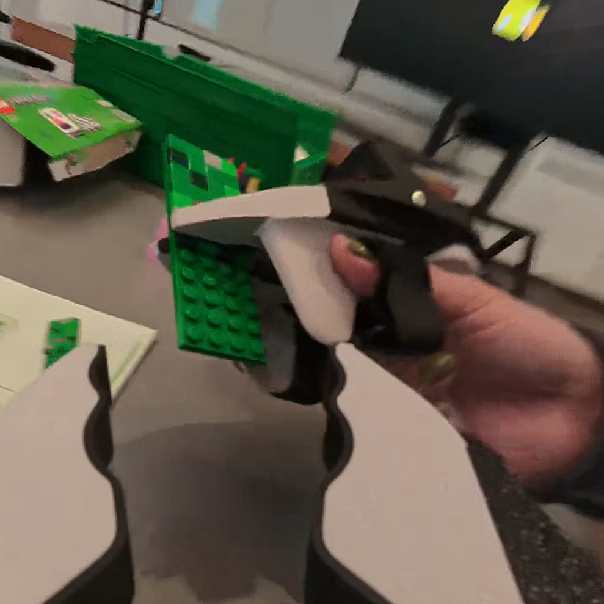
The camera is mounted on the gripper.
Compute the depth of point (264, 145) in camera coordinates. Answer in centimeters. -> In camera coordinates, point (264, 145) has a depth of 56.3 centimeters.
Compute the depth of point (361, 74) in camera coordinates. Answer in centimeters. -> In camera coordinates, point (361, 74) has a depth of 403.0 centimeters.
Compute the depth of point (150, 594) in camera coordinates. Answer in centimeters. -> In camera coordinates, point (150, 594) has a depth of 16.0 centimeters.
